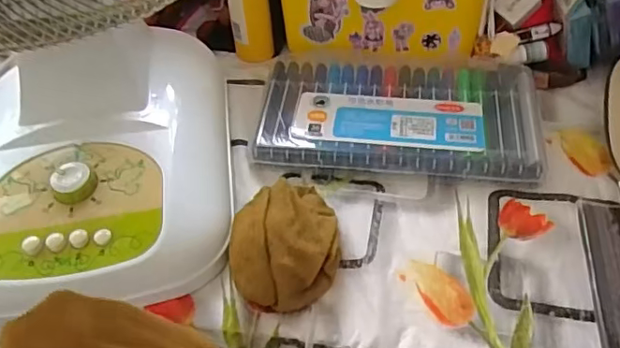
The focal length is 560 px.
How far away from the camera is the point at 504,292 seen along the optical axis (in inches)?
17.51

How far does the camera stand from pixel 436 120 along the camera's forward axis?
21.01 inches

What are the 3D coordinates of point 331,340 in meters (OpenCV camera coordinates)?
(0.016, 0.127, 0.428)

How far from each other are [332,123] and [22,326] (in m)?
0.350

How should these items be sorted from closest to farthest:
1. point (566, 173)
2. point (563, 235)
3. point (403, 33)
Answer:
point (563, 235), point (566, 173), point (403, 33)

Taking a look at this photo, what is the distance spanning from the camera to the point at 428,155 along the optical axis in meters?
0.511

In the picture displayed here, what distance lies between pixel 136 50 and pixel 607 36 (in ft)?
1.545

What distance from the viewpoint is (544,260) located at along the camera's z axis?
460 millimetres

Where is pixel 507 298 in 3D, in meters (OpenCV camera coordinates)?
(0.155, 0.098, 0.442)

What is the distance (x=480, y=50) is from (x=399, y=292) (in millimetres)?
307

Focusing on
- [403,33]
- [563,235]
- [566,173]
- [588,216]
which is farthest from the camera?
[403,33]

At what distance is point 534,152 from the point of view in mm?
505

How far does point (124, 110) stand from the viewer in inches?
21.28

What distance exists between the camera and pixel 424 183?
520mm

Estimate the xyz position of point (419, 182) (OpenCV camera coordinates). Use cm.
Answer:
(10.1, 0.8, 52.2)

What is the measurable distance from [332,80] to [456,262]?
232 mm

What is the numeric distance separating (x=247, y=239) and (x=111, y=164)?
0.145 metres

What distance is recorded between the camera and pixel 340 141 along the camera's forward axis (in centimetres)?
52.3

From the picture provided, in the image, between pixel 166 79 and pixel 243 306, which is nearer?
pixel 243 306

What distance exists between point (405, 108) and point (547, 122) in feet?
0.482

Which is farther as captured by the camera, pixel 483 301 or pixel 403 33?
pixel 403 33

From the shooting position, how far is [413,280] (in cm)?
44.9

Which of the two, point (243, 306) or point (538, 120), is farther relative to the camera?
point (538, 120)
